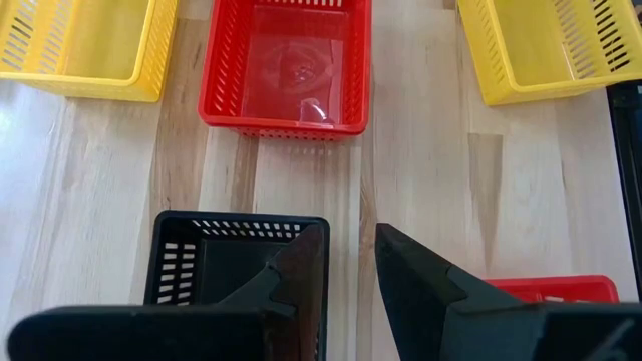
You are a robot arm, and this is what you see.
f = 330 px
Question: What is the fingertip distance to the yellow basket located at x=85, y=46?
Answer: Around 32.6 centimetres, I'd say.

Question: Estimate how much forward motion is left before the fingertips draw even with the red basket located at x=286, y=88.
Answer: 20.6 centimetres or so.

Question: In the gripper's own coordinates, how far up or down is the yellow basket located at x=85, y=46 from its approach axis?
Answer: Go 7.3 centimetres up.

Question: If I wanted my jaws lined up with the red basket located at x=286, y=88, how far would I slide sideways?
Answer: Around 4.4 centimetres left.

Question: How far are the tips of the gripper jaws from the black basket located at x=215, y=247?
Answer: Estimated at 18.2 centimetres.

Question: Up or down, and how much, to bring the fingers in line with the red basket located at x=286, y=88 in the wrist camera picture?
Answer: Target offset 3.6 centimetres up.

